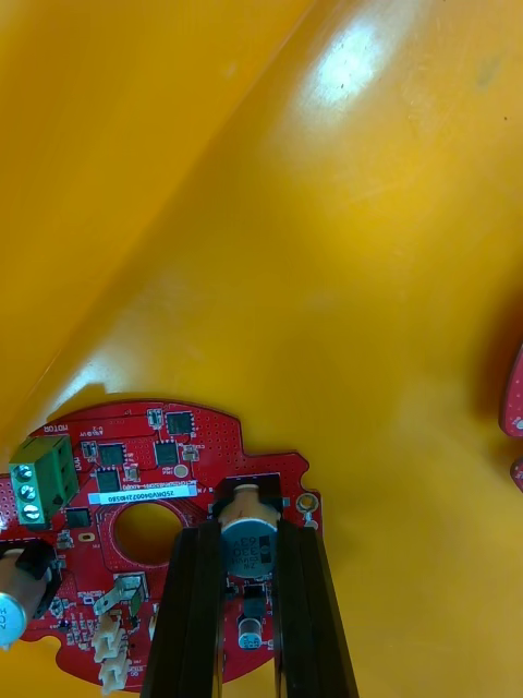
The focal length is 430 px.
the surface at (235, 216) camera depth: 9.1 centimeters.
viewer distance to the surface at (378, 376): 10.2 centimeters.
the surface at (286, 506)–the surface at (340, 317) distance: 5.4 centimeters.
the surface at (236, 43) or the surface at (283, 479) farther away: The surface at (283, 479).
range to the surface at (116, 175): 8.8 centimeters.
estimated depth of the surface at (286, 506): 11.4 centimeters.
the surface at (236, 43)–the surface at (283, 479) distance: 9.8 centimeters.
